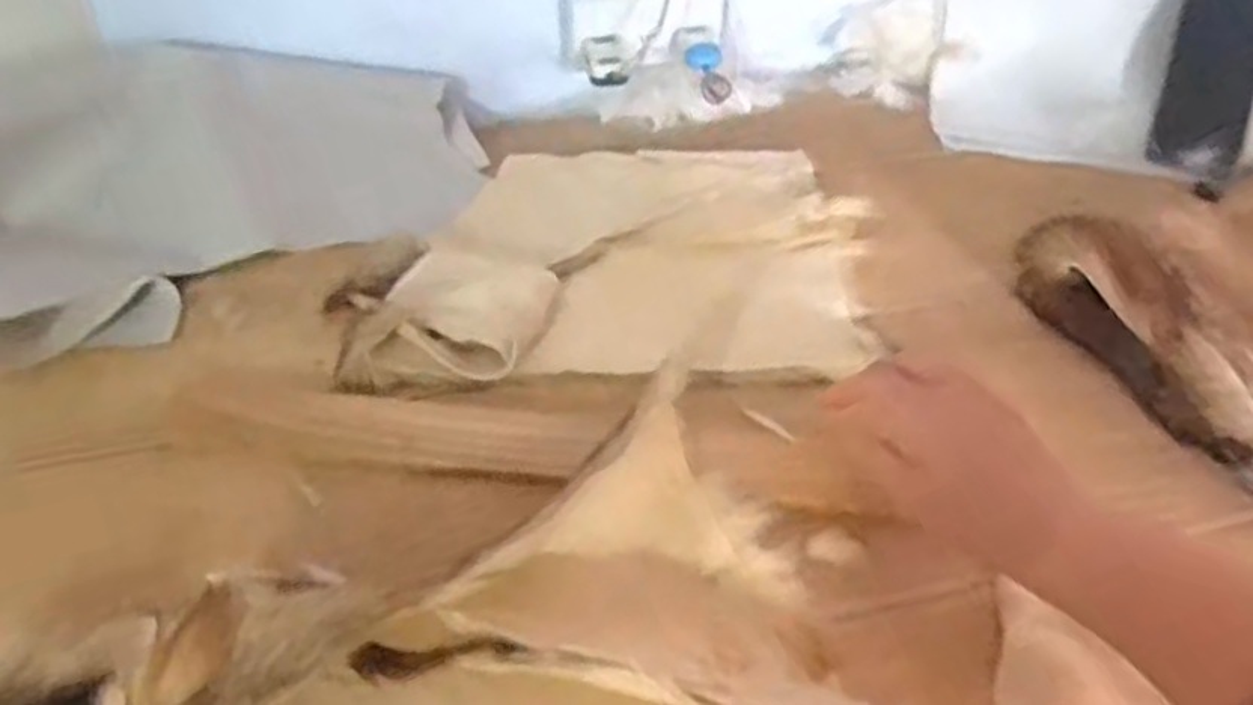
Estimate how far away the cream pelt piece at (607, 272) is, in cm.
68.0
